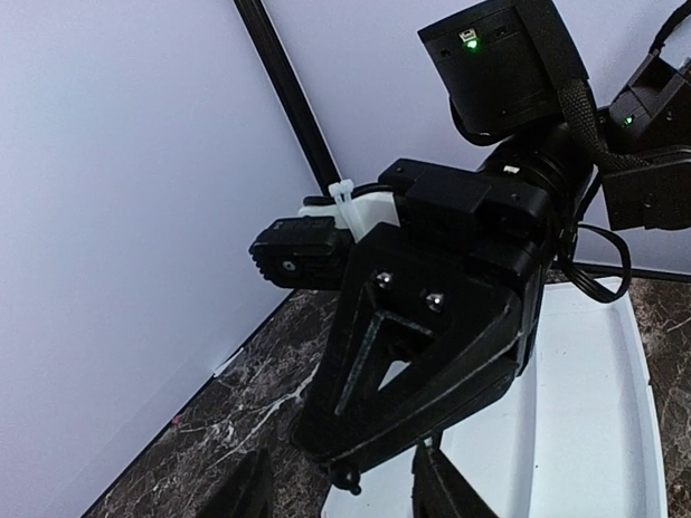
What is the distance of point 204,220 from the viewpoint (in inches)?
20.90

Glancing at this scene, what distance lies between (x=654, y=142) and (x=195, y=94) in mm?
545

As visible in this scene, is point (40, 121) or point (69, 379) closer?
point (40, 121)

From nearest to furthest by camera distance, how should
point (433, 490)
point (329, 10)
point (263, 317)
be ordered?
point (433, 490)
point (329, 10)
point (263, 317)

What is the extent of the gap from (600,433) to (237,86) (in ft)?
2.11

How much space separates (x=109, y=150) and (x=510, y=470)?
566 mm

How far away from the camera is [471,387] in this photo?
122 mm

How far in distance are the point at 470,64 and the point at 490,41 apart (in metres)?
0.01

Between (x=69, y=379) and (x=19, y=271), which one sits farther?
(x=69, y=379)

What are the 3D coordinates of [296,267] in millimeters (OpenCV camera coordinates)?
(-25, 4, 194)

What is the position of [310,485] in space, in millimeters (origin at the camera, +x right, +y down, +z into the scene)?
(-34, 225, 336)

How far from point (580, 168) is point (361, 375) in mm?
142

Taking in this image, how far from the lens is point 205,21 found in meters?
0.48

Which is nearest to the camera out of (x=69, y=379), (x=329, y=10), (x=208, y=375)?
(x=69, y=379)

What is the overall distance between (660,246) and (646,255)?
2.4cm

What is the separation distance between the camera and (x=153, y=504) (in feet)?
1.18

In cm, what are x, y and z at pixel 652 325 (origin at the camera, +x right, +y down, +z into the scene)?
(33.0, 7.0, 31.6)

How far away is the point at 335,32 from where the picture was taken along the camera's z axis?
500mm

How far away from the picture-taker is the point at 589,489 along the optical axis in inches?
8.94

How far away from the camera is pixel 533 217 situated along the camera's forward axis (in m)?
0.10

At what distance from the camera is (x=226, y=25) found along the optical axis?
513 mm

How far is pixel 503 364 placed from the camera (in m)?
0.13

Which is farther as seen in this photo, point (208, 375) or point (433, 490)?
point (208, 375)
